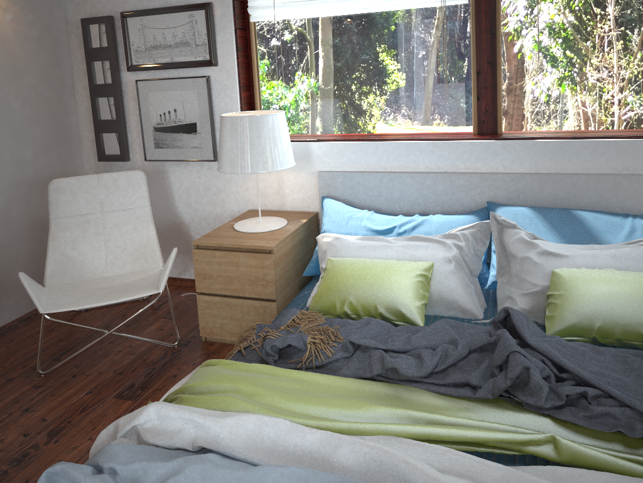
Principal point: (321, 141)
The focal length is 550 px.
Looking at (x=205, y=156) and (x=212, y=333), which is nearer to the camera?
(x=212, y=333)

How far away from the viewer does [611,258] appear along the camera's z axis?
2.07 m

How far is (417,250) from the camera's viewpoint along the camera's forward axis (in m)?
2.34

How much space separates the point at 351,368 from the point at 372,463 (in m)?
0.40

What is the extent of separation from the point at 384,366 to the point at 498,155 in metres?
1.42

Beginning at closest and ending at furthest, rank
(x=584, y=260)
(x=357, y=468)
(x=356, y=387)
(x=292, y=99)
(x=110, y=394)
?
(x=357, y=468) → (x=356, y=387) → (x=584, y=260) → (x=110, y=394) → (x=292, y=99)

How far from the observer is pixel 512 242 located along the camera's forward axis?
225 centimetres

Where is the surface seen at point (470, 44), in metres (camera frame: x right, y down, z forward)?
(0.77, -0.50, 2.82)

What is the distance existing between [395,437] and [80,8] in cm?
310

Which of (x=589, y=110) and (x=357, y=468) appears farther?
(x=589, y=110)

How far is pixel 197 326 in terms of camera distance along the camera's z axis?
2.89m

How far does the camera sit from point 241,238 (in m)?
2.66

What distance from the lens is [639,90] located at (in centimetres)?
260

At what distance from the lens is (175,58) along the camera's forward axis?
3230mm

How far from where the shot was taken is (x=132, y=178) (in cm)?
307

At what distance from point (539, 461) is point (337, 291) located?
3.18ft

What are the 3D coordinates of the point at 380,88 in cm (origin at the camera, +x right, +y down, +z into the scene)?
(33, -29, 301)

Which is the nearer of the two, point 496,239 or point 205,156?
point 496,239

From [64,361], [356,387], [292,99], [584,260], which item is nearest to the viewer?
[356,387]

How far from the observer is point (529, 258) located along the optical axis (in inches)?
85.0

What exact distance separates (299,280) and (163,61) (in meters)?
1.51

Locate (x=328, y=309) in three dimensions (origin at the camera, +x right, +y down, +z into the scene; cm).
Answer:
(3, 66, 217)

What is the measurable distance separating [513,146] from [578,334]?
3.37 ft
